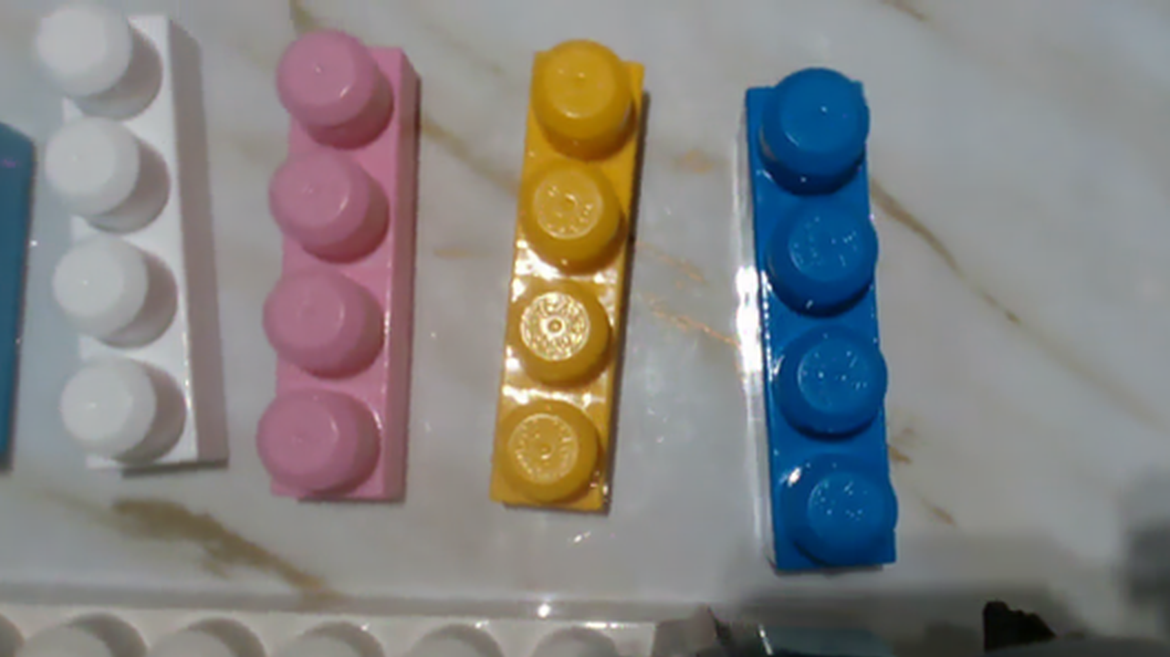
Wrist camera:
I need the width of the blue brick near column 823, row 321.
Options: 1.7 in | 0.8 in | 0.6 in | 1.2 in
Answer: 1.2 in
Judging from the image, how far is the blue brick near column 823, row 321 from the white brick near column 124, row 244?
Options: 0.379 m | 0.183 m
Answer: 0.183 m
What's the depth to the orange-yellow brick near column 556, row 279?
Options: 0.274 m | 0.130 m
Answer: 0.274 m
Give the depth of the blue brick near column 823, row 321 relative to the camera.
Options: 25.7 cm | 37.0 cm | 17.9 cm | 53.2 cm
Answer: 25.7 cm
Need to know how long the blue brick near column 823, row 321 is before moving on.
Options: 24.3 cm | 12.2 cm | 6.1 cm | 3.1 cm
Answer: 12.2 cm
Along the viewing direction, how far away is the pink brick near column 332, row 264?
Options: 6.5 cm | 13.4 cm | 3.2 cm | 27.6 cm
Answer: 27.6 cm
